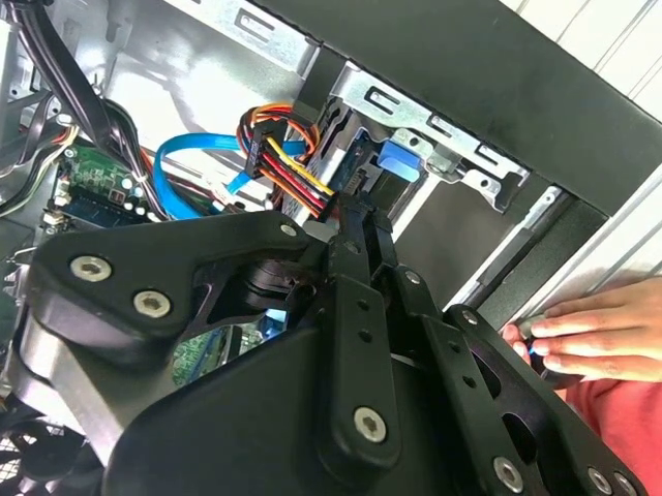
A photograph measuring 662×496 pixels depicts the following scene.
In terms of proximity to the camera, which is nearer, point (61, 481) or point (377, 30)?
point (377, 30)

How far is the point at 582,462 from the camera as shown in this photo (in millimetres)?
78

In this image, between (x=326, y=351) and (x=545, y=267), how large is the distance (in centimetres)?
13.2

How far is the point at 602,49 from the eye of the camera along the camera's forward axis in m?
0.295

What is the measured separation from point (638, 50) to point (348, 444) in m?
0.368

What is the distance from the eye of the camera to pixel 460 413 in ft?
0.240

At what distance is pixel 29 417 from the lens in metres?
0.340

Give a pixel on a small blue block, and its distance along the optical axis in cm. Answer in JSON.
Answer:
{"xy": [398, 163], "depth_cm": 15.8}

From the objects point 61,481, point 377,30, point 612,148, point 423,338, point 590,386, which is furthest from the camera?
point 590,386

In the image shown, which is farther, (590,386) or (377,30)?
(590,386)

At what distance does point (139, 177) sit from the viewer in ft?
0.798

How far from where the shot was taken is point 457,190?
260 millimetres

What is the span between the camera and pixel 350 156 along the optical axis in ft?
0.558

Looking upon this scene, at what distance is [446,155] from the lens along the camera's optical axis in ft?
0.547

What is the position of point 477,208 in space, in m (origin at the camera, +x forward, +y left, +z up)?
(0.228, -0.083, 0.021)

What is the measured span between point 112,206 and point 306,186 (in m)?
0.215

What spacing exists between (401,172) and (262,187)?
7.03 inches

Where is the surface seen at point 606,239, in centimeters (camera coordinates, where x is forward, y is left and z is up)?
(38.0, -26.0, 0.7)
